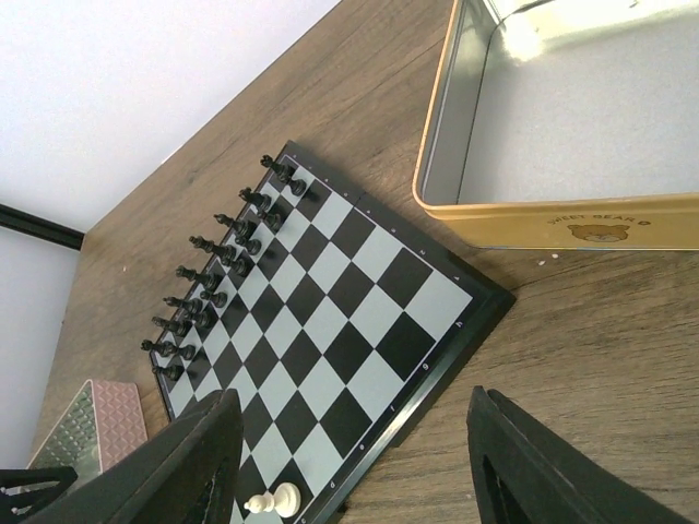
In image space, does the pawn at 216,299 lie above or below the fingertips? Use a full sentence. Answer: The pawn at 216,299 appears above the fingertips in the picture.
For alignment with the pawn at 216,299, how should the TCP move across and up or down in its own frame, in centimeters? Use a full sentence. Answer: To line the gripper up with the pawn at 216,299 in its own frame, it should move 12.9 centimeters to the left and 13.2 centimeters down.
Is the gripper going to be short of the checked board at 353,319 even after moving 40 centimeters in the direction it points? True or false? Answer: false
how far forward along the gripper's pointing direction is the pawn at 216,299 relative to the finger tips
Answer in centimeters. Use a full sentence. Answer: In the pointing direction, the distance still to close between the jaws and the pawn at 216,299 is 27.7 centimeters.
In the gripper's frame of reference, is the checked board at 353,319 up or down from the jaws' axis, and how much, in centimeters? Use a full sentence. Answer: For the arm to point straight at the checked board at 353,319, its up/down shift in gripper coordinates is 8.9 centimeters down.
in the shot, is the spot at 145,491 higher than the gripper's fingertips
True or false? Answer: False.
